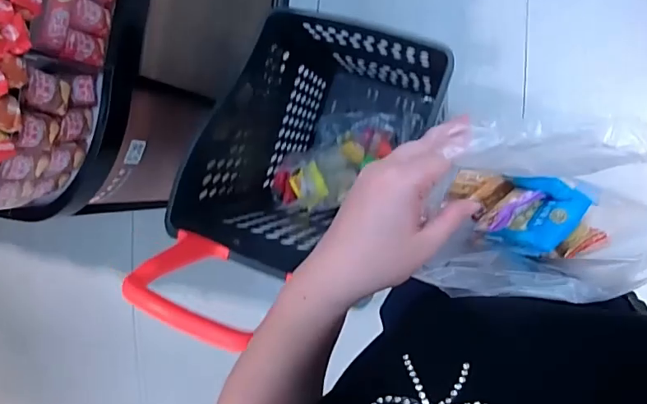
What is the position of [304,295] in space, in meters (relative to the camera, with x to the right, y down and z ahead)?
(-0.012, 0.055, 0.297)

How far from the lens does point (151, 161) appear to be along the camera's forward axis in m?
0.99

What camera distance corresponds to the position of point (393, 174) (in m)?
0.28

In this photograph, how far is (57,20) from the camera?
2.247 ft

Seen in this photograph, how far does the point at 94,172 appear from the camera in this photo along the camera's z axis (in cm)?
84.9

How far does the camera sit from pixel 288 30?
38.81 inches

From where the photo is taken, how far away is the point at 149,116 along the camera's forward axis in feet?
3.17

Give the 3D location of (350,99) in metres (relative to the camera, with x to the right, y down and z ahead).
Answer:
(0.070, -0.274, 1.340)

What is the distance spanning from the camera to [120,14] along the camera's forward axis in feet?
2.63

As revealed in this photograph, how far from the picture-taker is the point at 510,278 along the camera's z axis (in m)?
0.36

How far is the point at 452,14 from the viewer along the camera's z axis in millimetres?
1327
